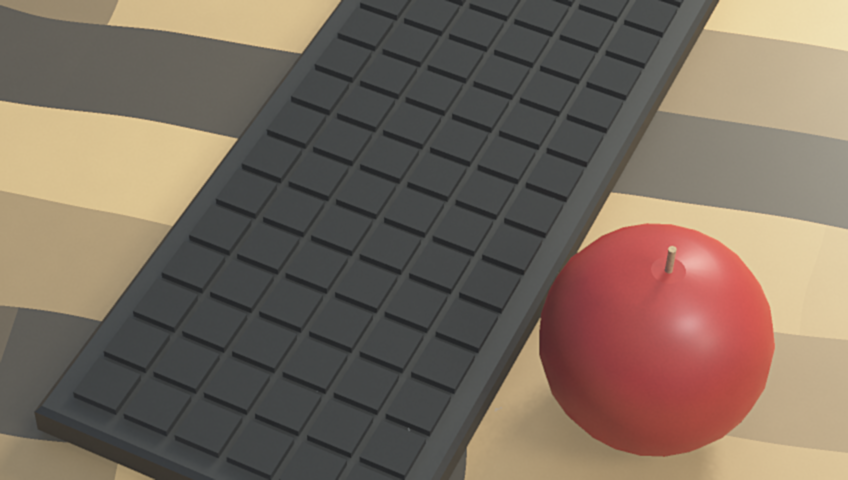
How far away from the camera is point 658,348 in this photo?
63.4cm

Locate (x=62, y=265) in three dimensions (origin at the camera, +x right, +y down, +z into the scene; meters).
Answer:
(-0.128, 0.009, 0.730)

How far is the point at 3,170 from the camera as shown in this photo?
75.9 cm

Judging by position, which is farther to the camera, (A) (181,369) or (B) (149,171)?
(B) (149,171)

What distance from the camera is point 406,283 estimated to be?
707mm

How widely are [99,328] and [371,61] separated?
15.8 centimetres

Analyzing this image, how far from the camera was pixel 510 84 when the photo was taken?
771 millimetres

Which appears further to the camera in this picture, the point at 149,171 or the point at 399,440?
the point at 149,171

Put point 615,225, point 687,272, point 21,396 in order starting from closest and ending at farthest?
point 687,272 < point 21,396 < point 615,225

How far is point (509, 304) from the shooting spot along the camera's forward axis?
0.706m

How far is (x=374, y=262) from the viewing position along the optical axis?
2.345ft

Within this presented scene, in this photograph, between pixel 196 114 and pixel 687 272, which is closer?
pixel 687 272

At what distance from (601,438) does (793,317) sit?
0.103 meters

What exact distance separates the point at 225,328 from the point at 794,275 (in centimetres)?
20.4

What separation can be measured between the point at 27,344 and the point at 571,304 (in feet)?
0.628

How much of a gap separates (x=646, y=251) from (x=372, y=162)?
132mm

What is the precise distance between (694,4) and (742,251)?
11.6 cm

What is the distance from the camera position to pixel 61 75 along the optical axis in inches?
31.17

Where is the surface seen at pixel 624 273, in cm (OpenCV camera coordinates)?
(6.3, 1.0, 64.5)

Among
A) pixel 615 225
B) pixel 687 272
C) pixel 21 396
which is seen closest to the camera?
pixel 687 272

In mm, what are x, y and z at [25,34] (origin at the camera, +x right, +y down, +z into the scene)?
(-156, -80, 806)

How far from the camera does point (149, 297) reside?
0.700 metres

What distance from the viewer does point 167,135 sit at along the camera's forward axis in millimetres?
773
